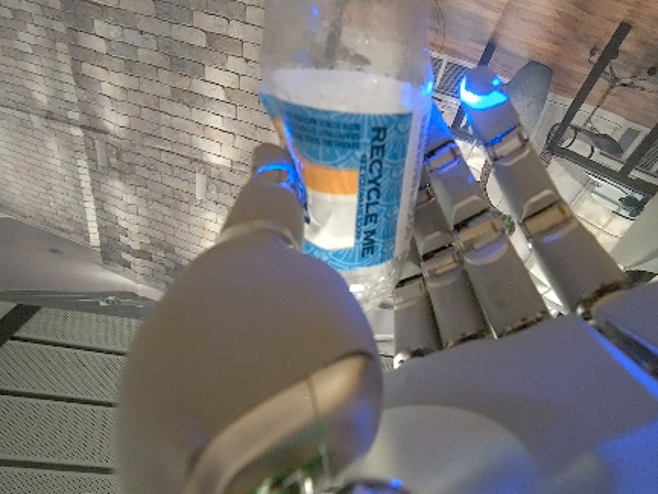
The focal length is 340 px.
The picture puts point (37, 400) at a depth of 1.318 m.
Point (195, 201) is more remote from the camera than point (503, 29) by 0.177 m.
The camera is separated from point (611, 3) by 0.385 m.
